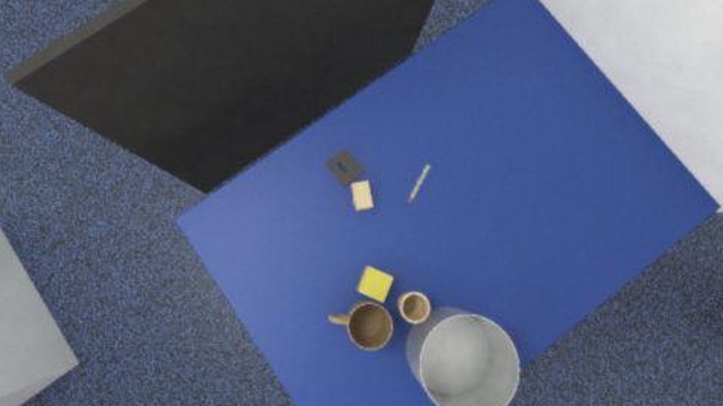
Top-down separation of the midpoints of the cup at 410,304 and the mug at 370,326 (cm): 8.5 cm
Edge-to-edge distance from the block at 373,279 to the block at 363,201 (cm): 10.8 cm
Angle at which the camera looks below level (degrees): 82°
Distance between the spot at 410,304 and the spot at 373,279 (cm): 9.4 cm
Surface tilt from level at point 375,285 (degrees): 0°
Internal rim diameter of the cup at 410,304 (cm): 4.4 cm
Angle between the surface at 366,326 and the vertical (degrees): 89°
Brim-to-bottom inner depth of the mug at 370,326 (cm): 9.3 cm
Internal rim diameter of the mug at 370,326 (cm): 7.2 cm
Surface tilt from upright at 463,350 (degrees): 90°
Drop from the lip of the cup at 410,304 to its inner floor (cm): 7.0 cm
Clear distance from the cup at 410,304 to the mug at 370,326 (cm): 2.2 cm
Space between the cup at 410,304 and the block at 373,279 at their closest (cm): 2.6 cm
